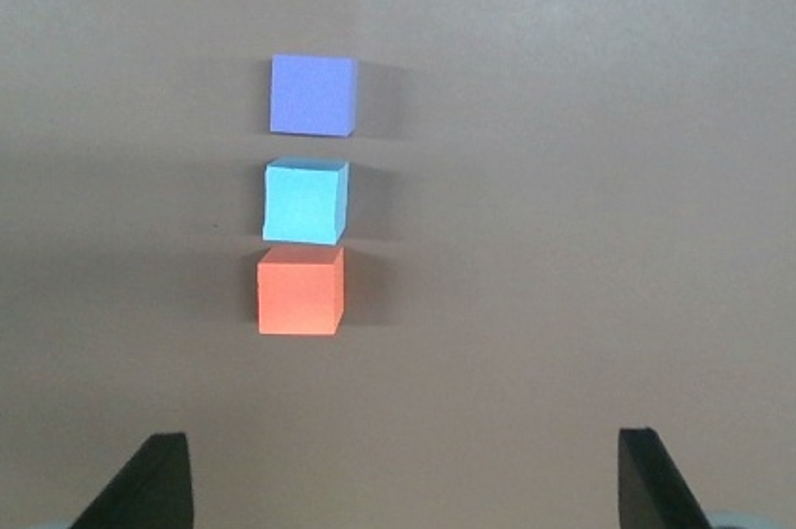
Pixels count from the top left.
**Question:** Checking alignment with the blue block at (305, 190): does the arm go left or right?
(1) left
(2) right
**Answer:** 1

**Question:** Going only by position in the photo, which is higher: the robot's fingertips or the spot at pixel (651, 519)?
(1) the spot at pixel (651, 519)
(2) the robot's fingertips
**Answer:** 2

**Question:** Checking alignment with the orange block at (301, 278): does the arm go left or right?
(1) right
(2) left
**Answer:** 2

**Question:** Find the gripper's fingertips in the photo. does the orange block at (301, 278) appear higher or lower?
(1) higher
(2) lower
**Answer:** 1

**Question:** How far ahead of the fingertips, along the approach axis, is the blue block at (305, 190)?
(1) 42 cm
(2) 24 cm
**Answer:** 1

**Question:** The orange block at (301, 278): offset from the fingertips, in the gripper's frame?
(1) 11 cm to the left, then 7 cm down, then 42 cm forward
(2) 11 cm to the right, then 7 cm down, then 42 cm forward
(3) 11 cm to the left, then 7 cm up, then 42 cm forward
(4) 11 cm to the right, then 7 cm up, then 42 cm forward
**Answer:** 1

